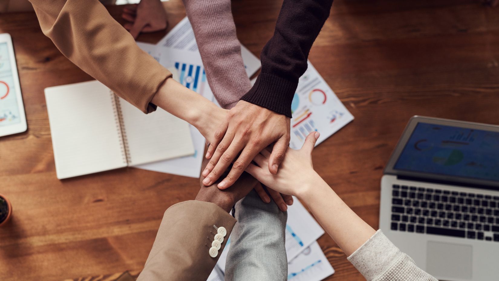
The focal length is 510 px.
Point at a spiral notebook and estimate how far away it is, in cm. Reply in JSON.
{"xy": [109, 131], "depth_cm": 101.6}
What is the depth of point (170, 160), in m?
1.024
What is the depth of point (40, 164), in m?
1.004
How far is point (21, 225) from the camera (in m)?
0.979
